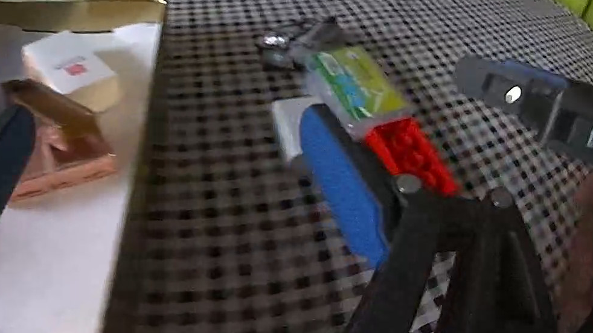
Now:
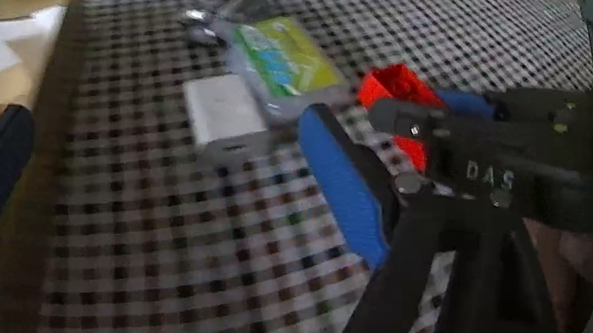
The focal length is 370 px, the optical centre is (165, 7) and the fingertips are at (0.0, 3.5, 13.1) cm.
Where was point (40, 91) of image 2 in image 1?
[148, 105]
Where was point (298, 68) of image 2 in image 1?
[369, 93]
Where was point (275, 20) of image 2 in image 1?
[348, 49]
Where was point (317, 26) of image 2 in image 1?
[379, 56]
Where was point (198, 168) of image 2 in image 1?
[284, 179]
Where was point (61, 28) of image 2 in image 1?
[157, 45]
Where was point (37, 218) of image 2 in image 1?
[135, 223]
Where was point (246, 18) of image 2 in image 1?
[320, 45]
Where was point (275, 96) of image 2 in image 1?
[352, 117]
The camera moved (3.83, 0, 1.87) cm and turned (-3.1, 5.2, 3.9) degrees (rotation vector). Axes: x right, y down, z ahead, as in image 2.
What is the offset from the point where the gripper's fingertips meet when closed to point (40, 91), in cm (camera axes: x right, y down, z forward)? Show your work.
Same point in image 1: (148, 105)
Lens distortion: too large to triangulate
Estimated depth ≈ 16.5 cm
Right of the camera ≈ -5.9 cm
Down from the camera ≈ 4.0 cm
From the fingertips = (right, down, depth) - fingertips = (-5.9, 4.0, 16.5) - (0.0, 3.5, 13.1) = (-5.9, 0.5, 3.4) cm
Is that point where the fingertips would close? no
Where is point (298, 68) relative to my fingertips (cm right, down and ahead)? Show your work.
Same point in image 1: (369, 93)
Lens distortion: too large to triangulate
Estimated depth ≈ 20.0 cm
Right of the camera ≈ 7.6 cm
Down from the camera ≈ 3.5 cm
From the fingertips = (right, down, depth) - fingertips = (7.6, 3.5, 20.0) - (0.0, 3.5, 13.1) = (7.6, 0.0, 6.9) cm
Is that point where the fingertips would close? no
